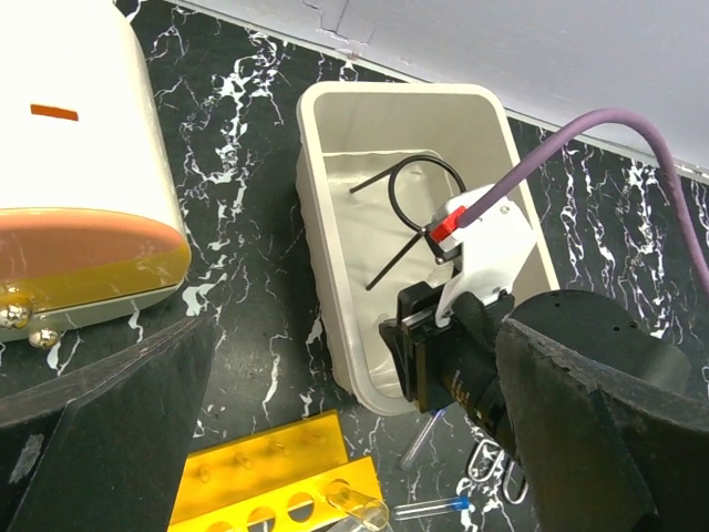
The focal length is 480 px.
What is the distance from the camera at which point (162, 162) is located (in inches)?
12.74

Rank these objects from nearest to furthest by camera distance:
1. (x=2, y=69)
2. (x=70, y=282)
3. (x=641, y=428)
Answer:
(x=641, y=428)
(x=2, y=69)
(x=70, y=282)

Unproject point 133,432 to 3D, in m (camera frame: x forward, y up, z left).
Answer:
(0.098, -0.034, 0.046)

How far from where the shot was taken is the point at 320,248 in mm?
444

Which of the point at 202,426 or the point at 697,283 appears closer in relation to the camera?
the point at 202,426

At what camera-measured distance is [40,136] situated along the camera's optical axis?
242mm

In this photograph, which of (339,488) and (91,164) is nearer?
(91,164)

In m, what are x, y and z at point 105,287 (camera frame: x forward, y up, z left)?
(0.339, -0.015, 0.176)

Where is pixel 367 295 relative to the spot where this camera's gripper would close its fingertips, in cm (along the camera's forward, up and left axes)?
(38.6, -1.4, -1.5)

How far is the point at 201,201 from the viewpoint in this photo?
51.0cm

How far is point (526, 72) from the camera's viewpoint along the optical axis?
2.108ft

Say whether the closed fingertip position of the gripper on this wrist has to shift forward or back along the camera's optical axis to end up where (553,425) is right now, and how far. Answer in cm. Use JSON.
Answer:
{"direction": "back", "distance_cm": 4.4}

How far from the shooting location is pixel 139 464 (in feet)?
0.331

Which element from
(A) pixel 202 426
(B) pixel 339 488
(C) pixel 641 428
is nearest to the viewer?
(C) pixel 641 428

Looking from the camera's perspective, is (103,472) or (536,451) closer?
(103,472)

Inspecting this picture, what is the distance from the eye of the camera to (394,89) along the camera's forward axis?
44.6cm

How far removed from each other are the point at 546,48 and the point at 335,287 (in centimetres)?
45.2

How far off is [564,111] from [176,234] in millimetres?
616

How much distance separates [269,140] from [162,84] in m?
0.131

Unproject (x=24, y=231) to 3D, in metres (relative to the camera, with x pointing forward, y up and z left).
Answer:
(0.233, 0.017, 0.161)

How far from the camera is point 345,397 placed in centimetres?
49.8

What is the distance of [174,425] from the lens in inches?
4.71

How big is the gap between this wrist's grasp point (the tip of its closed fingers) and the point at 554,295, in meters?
0.119

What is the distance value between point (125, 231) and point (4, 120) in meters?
0.076

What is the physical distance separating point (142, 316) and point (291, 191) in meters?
0.207

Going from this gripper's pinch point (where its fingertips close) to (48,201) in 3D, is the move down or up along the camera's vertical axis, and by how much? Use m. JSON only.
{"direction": "up", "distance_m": 0.051}

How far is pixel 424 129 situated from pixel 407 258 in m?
0.147
